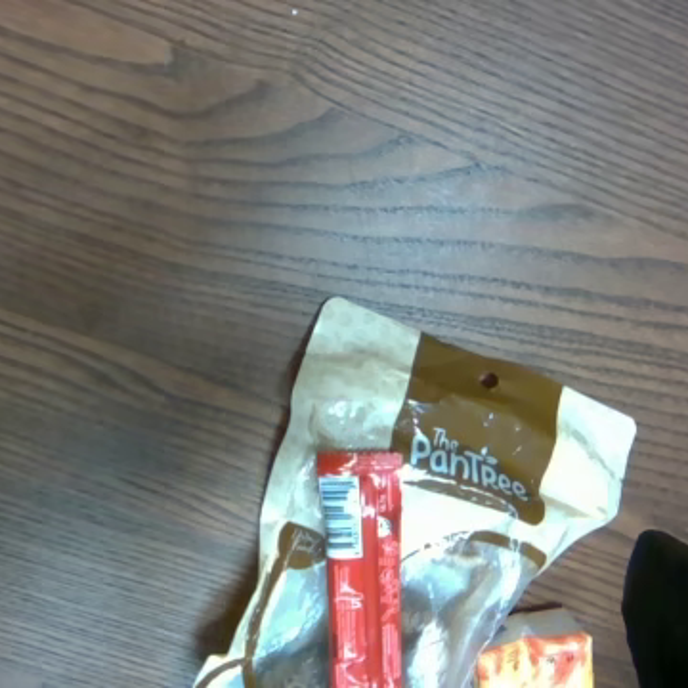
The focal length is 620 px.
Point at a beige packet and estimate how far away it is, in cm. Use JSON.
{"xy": [513, 448], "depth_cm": 25.8}
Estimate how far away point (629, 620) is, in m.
0.087
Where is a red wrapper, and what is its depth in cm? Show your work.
Location: (360, 486)
Endpoints: (327, 569), (398, 569)
Size in the image = 398 − 327 = 71 px
Real size ≈ 2.8 cm
Depth = focal length × real size / size in the image = 620 × 2.8 / 71 = 24.5 cm
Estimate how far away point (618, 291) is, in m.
0.271
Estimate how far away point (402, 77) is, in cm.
25.1
